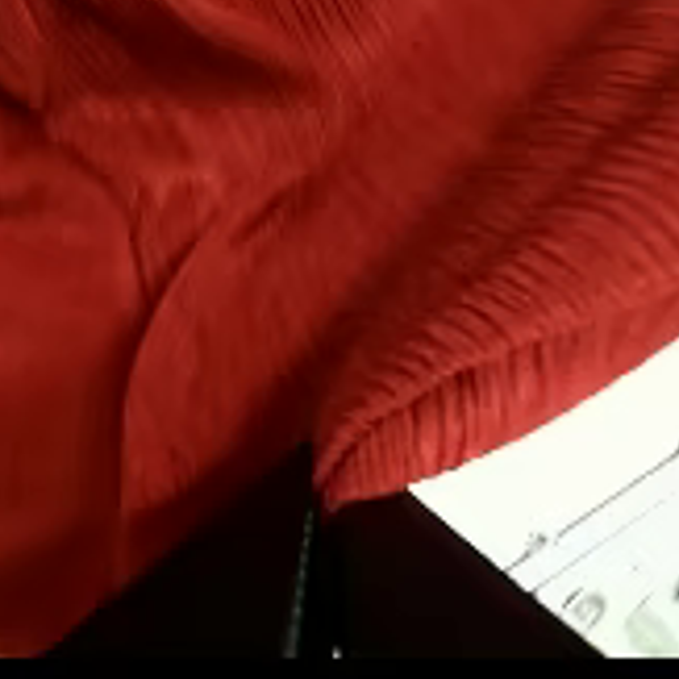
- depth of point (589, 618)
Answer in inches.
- approx. 14.1 in
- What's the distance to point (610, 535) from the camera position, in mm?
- approx. 354 mm
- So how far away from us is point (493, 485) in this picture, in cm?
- approx. 33.5 cm
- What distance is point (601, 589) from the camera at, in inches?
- approx. 14.1 in
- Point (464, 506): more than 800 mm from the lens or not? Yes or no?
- no
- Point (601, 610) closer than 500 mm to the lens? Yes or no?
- yes
